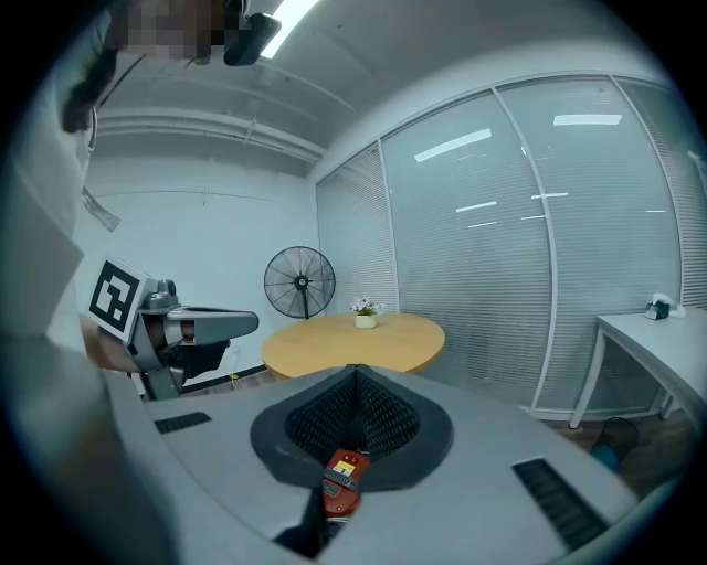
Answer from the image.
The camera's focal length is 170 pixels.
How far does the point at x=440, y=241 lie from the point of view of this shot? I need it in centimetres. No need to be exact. Roughly 109cm from the viewpoint.
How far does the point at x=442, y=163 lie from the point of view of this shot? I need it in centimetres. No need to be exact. Roughly 99cm from the viewpoint.
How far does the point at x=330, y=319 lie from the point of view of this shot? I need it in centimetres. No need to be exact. Roughly 126cm from the viewpoint.
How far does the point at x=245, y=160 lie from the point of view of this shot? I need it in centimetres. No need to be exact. Roughly 163cm from the viewpoint.
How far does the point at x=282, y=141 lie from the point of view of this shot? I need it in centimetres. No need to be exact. Roughly 156cm from the viewpoint.
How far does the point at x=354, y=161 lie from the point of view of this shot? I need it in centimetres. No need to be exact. Roughly 158cm from the viewpoint.
